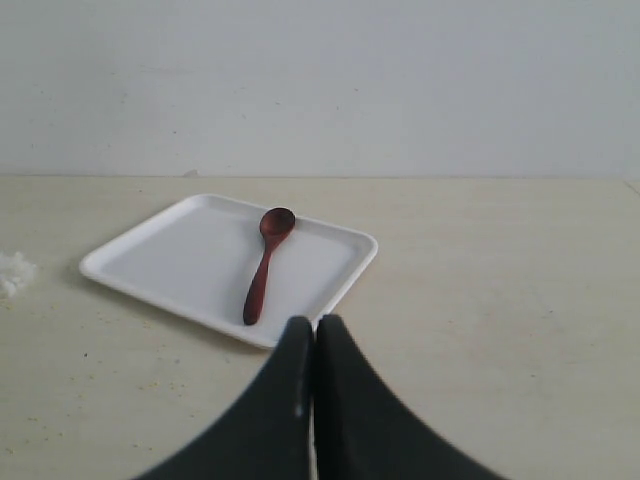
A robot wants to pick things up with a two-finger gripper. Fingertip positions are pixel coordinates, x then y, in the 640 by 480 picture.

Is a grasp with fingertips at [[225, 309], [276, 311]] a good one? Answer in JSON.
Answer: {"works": false, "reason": "off_balance"}

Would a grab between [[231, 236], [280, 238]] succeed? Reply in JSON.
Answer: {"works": false, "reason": "finger_hits_object"}

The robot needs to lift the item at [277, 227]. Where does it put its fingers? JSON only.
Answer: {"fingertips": [[251, 263], [281, 264]]}

